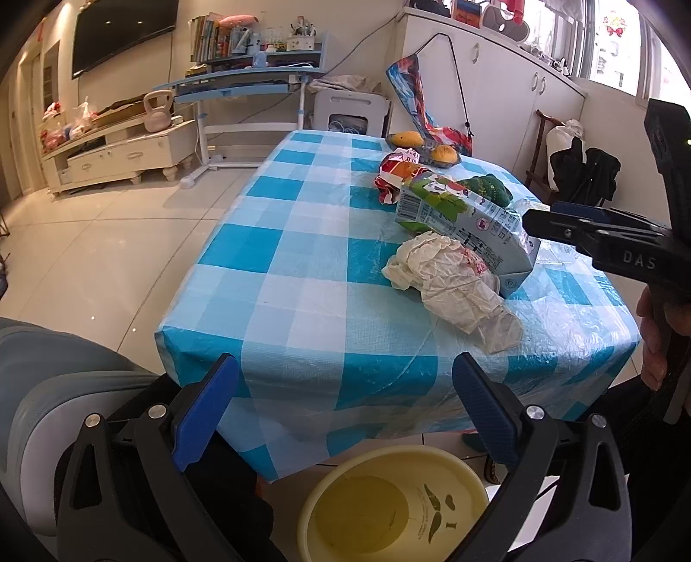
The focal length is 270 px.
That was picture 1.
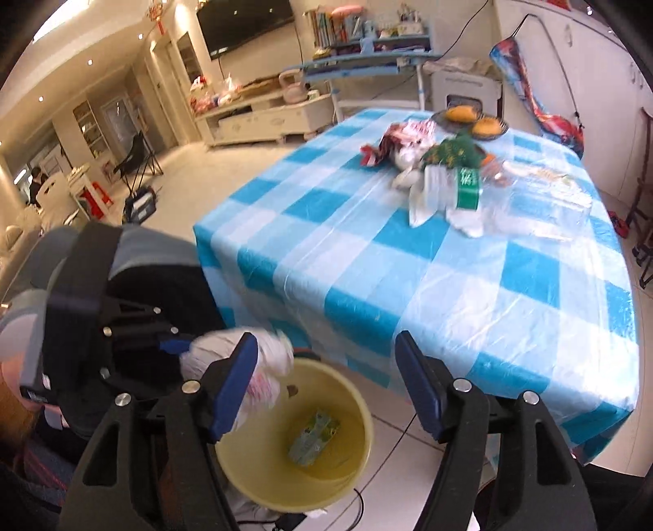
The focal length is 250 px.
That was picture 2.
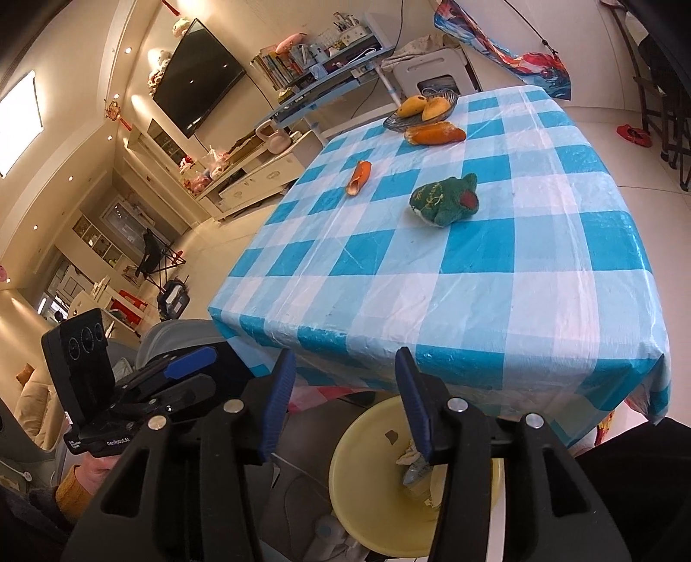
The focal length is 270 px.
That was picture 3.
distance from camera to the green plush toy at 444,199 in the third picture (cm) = 19
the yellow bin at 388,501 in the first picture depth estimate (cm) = 35
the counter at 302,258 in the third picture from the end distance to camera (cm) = 20
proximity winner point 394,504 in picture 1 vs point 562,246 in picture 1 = point 562,246 in picture 1
